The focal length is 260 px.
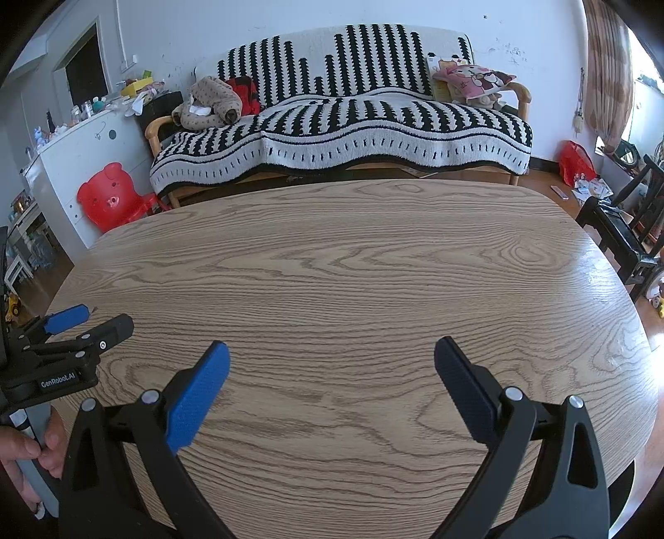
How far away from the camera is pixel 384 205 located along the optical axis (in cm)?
37.0

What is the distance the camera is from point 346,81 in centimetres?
103.0

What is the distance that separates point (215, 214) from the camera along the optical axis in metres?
0.426

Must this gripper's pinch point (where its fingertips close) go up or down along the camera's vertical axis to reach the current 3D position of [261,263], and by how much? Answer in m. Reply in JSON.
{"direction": "up", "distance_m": 0.046}

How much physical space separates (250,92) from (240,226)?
110.7 centimetres

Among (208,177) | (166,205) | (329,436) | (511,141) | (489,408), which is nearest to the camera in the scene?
(489,408)

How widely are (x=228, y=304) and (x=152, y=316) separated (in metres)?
0.121

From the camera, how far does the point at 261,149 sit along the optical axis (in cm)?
81.8

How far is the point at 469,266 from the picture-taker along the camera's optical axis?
26.7 cm

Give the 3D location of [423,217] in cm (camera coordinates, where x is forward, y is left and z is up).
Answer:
(34.0, -12.9, 7.6)

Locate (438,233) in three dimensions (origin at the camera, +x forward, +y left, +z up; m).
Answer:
(0.314, -0.140, 0.050)

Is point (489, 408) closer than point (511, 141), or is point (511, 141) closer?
point (489, 408)

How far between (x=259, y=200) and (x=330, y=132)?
507 millimetres

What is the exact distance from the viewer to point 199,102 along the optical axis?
38.73 inches

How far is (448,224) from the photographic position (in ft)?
1.066

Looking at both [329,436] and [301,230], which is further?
[301,230]

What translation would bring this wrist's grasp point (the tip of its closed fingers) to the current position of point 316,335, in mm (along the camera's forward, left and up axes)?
(105, 16, -24)

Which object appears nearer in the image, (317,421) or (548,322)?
(317,421)

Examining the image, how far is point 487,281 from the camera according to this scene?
0.250 meters

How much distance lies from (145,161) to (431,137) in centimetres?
170.9

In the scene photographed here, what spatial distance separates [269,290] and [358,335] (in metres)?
0.114

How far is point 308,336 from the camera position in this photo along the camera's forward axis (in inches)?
9.21

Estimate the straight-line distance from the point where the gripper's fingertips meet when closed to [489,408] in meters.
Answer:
0.085

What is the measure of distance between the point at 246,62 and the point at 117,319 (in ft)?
4.977

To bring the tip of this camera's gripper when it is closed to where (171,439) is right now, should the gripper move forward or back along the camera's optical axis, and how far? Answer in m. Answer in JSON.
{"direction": "back", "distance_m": 0.077}

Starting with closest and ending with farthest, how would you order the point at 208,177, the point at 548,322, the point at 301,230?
the point at 548,322 → the point at 301,230 → the point at 208,177

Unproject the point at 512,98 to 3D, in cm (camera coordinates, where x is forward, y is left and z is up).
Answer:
(72.6, -81.1, 78.4)
